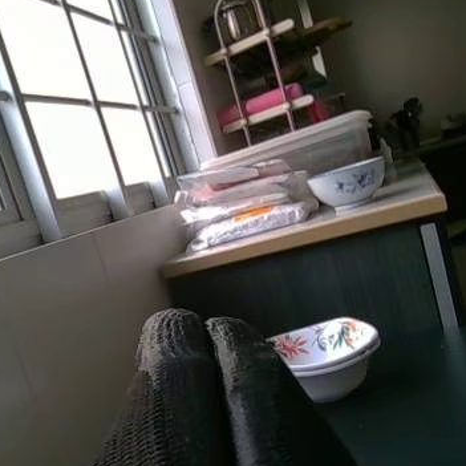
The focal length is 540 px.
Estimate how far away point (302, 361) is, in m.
0.63
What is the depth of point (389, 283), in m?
0.72
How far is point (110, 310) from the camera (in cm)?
70.0
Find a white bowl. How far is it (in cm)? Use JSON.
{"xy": [345, 187], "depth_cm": 78.2}
